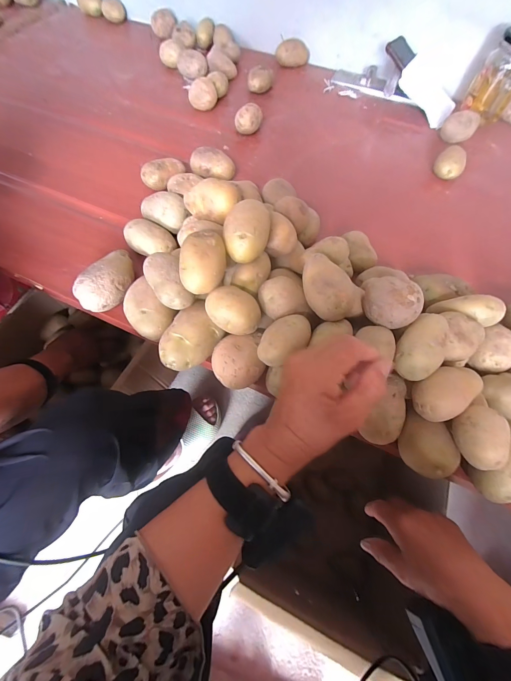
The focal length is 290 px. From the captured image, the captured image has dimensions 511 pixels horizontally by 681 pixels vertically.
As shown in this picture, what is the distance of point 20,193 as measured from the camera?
1.530ft

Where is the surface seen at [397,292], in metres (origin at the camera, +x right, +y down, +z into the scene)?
(0.138, -0.047, 0.285)

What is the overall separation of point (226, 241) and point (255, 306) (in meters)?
0.08

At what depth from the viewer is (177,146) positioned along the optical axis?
0.53 m

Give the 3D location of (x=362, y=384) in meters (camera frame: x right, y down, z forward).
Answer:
(0.079, 0.033, 0.216)

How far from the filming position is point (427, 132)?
552 mm

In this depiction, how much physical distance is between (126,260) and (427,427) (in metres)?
0.41

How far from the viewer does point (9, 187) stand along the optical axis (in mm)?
467

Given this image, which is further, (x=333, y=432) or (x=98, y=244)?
(x=98, y=244)

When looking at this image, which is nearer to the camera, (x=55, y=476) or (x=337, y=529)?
(x=55, y=476)

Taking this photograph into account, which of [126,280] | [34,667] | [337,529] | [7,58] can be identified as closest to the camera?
[34,667]

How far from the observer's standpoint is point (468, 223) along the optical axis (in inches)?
17.92

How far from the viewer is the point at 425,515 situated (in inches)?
11.60

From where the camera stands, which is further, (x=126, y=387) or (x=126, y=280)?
(x=126, y=387)

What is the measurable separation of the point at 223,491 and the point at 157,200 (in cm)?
38.7

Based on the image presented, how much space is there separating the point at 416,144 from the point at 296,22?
0.37 metres

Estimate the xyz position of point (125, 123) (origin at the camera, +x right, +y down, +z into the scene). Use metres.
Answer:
(-0.236, -0.393, 0.531)

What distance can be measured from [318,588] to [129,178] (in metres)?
0.83

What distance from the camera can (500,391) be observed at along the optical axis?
0.32 meters

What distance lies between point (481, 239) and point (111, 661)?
2.005ft

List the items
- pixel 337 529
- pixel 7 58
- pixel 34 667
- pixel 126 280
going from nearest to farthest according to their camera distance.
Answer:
pixel 34 667 < pixel 126 280 < pixel 337 529 < pixel 7 58

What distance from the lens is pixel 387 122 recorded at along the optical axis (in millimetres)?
568

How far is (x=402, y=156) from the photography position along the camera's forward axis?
1.729 feet
